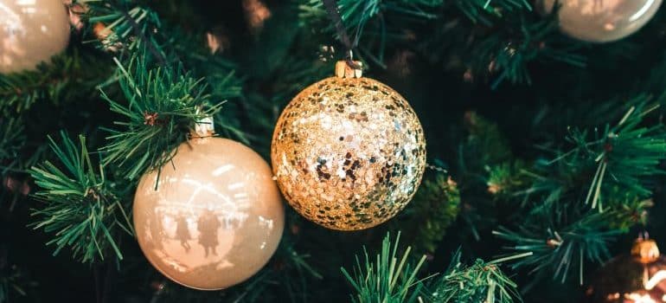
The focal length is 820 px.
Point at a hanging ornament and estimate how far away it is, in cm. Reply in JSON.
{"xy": [349, 151], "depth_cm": 42.2}
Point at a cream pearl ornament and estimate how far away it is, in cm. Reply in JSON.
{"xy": [208, 215], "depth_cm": 42.3}
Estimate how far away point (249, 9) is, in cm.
54.8
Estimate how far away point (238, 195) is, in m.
0.430
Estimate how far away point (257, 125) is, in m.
0.548
